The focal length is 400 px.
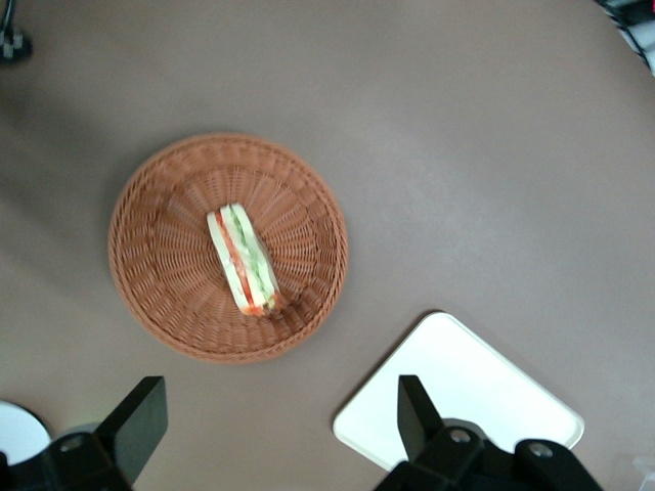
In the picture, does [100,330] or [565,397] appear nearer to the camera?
[100,330]

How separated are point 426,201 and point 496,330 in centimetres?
24.0

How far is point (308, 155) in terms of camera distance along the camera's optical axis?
52.7 centimetres

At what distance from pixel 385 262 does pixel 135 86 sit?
398 millimetres

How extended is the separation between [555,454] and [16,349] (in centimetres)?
67.2

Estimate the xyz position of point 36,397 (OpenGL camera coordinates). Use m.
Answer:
(-0.422, -0.211, -0.566)

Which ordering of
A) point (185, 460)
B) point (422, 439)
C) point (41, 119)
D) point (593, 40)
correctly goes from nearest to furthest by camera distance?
point (422, 439)
point (41, 119)
point (593, 40)
point (185, 460)

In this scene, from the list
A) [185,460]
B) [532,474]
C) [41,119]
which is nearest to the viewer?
[532,474]

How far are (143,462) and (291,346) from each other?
0.410 m

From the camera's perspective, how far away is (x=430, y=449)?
101 millimetres

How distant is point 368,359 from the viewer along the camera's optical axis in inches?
23.93

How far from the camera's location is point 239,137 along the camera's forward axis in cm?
46.4

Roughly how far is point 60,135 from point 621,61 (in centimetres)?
74.5

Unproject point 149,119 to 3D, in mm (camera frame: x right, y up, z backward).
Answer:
(-227, 166, -497)

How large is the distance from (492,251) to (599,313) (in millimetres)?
219

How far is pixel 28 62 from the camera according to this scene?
0.469m

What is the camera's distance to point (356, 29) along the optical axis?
1.630 feet

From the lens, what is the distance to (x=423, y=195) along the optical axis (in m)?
0.556

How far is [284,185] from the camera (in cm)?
52.1

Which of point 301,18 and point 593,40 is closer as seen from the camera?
point 301,18

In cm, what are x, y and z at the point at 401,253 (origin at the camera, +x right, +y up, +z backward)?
(10.3, -0.4, -57.3)

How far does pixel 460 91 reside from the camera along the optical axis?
1.732ft

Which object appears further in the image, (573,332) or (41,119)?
(573,332)
